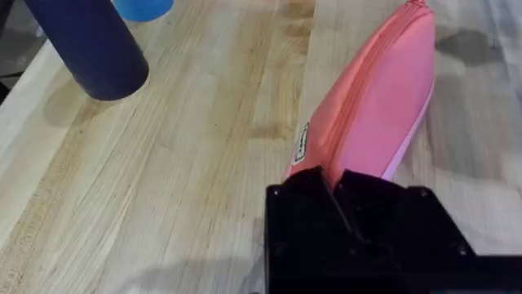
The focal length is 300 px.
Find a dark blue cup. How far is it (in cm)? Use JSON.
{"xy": [90, 44], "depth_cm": 26.8}
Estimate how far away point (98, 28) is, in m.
0.26
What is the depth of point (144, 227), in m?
0.26
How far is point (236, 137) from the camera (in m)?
0.30
